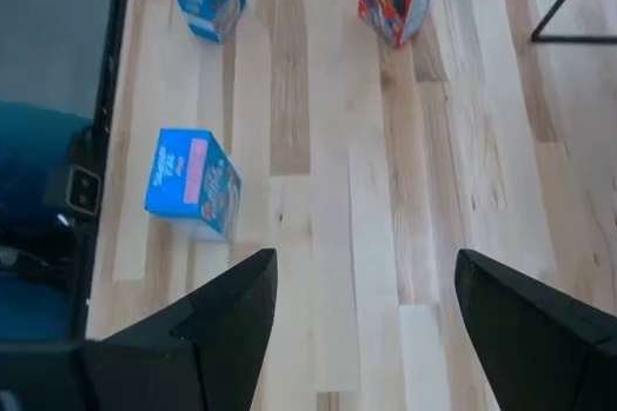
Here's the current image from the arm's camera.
In order to align with the blue box at (212, 5), should the arm translate left or right? -> left
by how far is the blue box at (212, 5) above or below the gripper axis in the wrist cam image
Give it in mm. -> up: 113
What's the remaining forward stroke to the blue box at (212, 5) (mm)? Leave out the unit. -> 380
